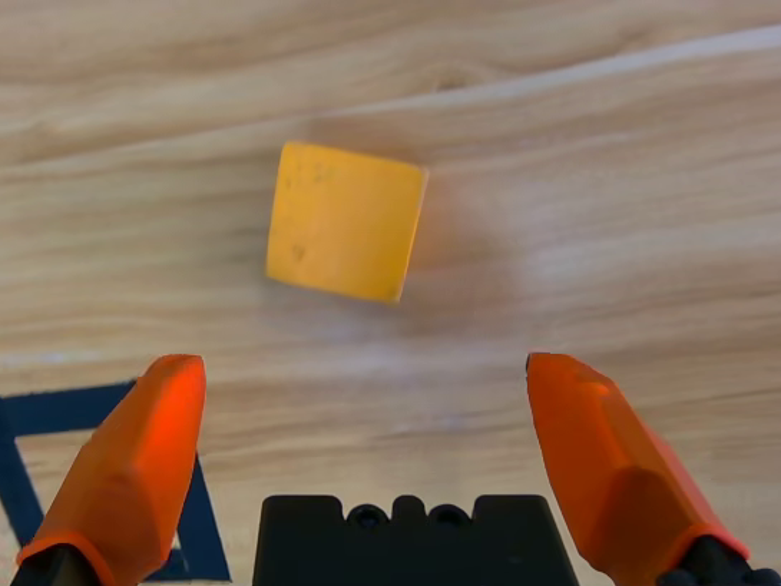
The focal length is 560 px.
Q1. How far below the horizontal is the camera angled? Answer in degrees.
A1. 75°.

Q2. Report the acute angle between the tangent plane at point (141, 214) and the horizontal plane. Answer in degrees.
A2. 0°.

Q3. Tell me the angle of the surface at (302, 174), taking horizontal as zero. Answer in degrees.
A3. 2°.

